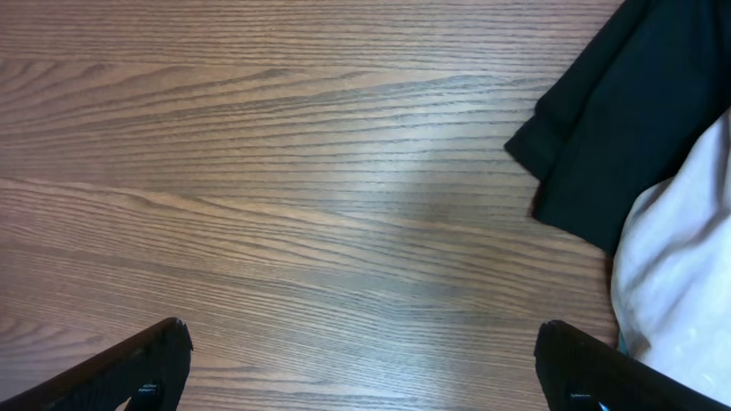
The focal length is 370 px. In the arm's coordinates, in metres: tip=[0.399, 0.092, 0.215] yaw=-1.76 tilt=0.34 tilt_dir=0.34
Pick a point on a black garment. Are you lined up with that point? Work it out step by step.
Black garment: pixel (641, 95)
Where the gripper would land: (410, 210)
Offset right in the picture: about 0.156 m
Offset up in the picture: about 0.088 m
Picture right, in the arm's axes = (cos(yaw), sin(yaw)) = (cos(-1.76), sin(-1.76)) = (-0.188, -0.982)
Picture up, in the arm's axes = (-sin(yaw), cos(yaw)) = (0.982, -0.188)
Move = offset right * picture right + offset up * picture up = 0.156 * (-0.188, -0.982) + 0.088 * (0.982, -0.188) = (0.057, -0.170) m
Goal = tip + move = (0.399, 0.092) + (0.057, -0.170) = (0.456, -0.078) m
Distance to move = sqrt(0.057^2 + (-0.170)^2) = 0.179 m
Lined up (within 0.02 m)? 0.179 >= 0.02, so no
